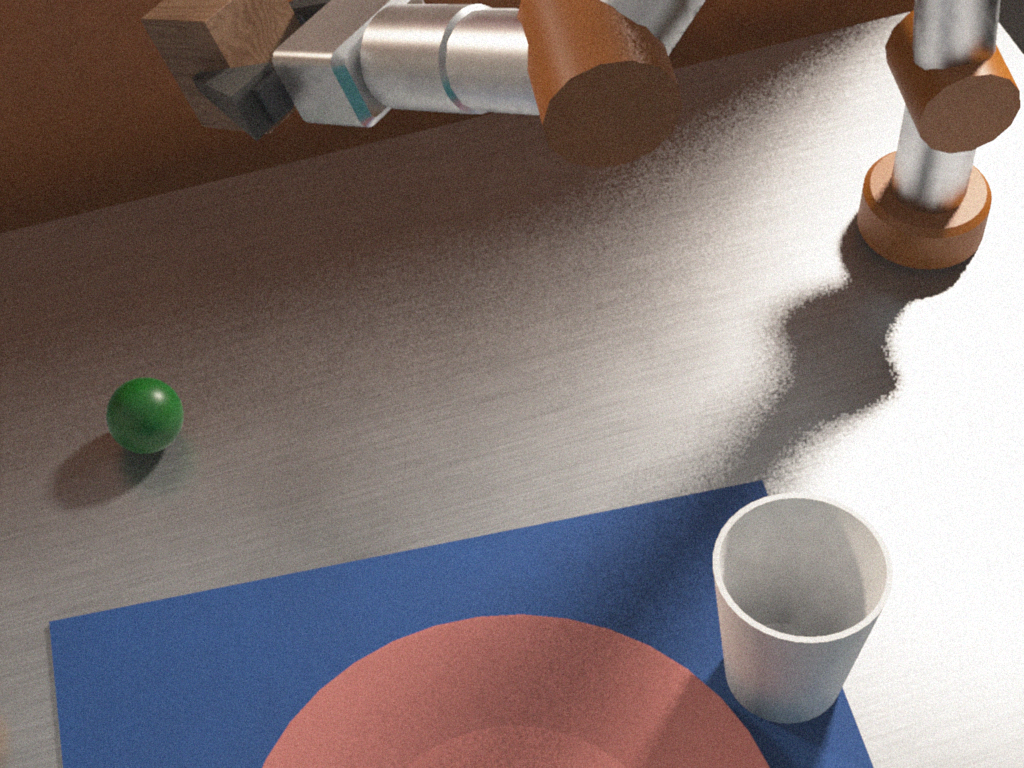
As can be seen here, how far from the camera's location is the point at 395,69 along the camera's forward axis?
882mm

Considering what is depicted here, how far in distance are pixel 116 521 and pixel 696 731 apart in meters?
0.341

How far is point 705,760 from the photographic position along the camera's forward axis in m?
0.959

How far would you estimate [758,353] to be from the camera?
114.4cm

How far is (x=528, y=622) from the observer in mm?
1003

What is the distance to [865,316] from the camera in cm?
116.1

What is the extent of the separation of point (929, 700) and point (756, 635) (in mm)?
136

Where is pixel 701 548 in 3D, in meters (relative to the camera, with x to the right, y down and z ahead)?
(0.102, 0.089, 1.054)

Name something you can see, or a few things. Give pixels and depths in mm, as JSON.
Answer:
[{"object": "cup", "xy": [797, 592], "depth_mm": 1001}]

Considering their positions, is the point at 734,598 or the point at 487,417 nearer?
the point at 734,598

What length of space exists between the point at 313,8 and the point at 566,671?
1.176 feet

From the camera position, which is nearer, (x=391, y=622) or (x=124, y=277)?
(x=391, y=622)

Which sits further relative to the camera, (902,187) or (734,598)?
(902,187)

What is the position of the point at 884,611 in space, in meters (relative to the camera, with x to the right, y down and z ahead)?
(0.197, 0.120, 1.031)

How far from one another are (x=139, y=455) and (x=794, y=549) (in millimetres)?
376

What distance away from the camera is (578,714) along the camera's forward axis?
0.983 metres

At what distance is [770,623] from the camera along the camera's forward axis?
1.019 meters

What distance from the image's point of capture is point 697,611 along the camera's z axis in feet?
3.377
